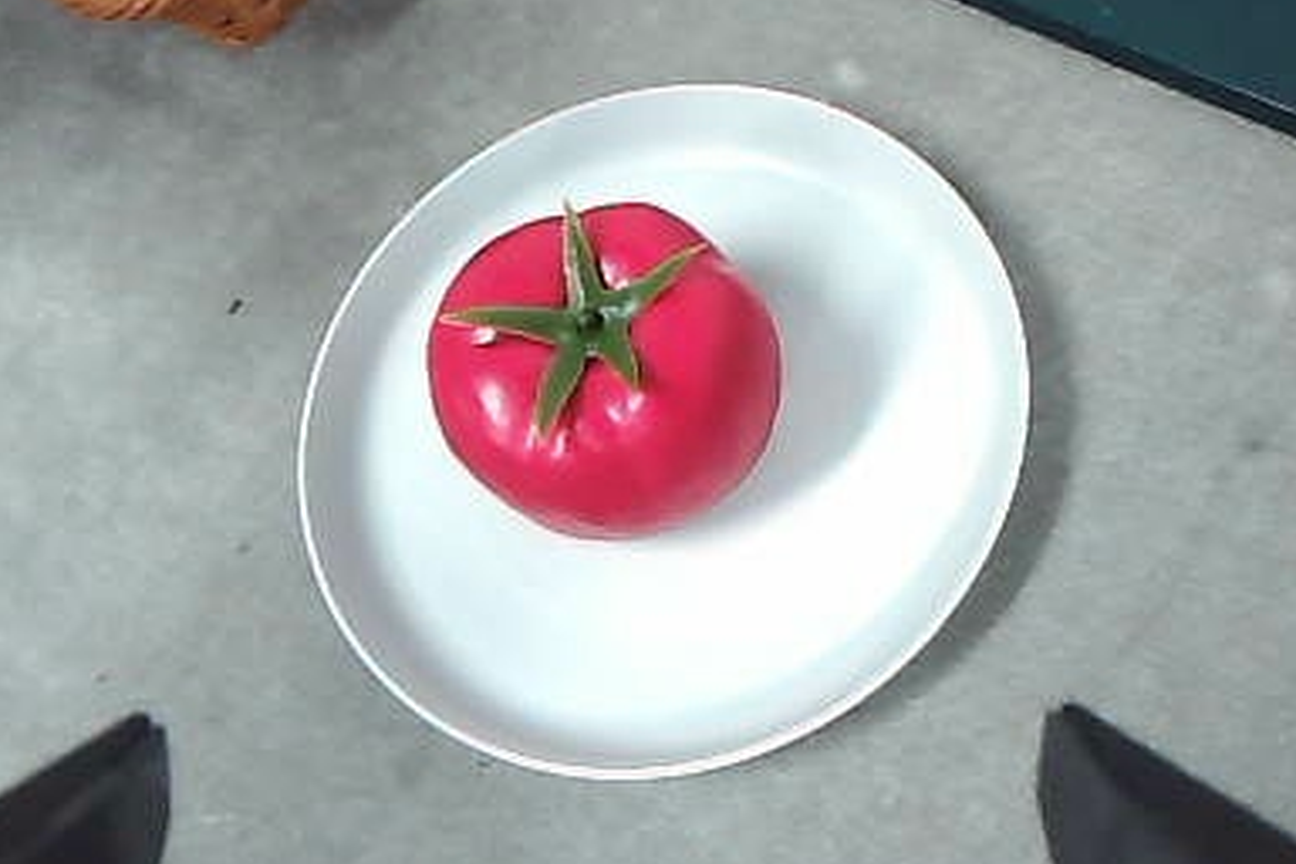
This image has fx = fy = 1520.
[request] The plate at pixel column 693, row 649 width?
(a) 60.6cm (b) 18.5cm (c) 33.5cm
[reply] b
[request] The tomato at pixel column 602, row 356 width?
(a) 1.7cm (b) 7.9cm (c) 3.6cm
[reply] b
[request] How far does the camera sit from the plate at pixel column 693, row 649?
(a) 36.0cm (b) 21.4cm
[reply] a
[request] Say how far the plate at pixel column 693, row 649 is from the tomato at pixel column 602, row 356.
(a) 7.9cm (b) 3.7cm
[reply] a
